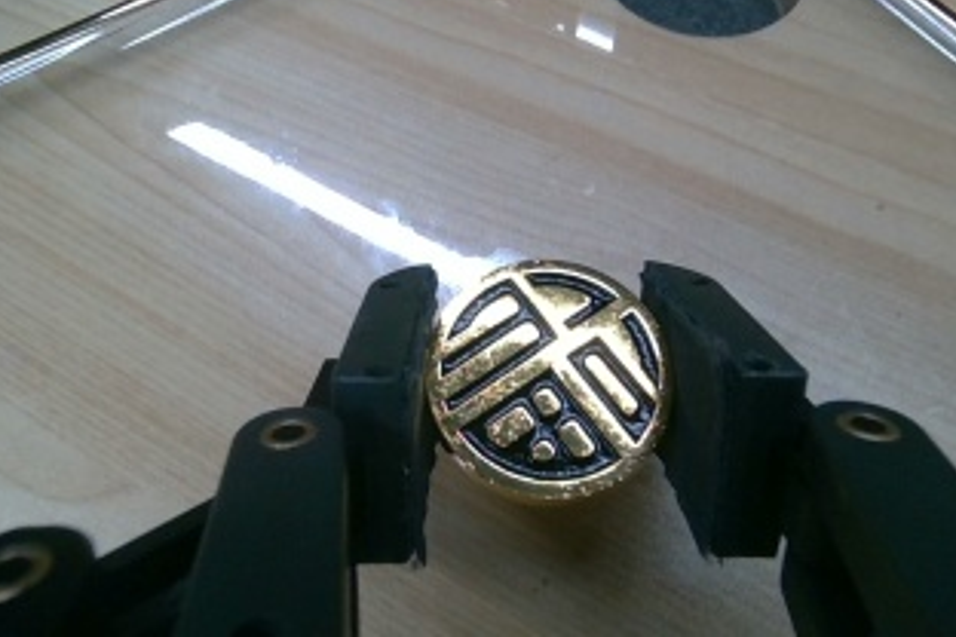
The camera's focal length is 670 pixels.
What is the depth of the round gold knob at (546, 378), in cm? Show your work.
Real size ≈ 2.9 cm
Edges: (546, 261), (546, 500)
Size in the image = 500 - 261 = 239 px
Distance = focal length · real size / size in the image = 670 · 2.9 / 239 = 8.1 cm
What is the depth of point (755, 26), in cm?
15.6
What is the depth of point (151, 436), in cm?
11.5
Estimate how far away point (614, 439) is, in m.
0.08
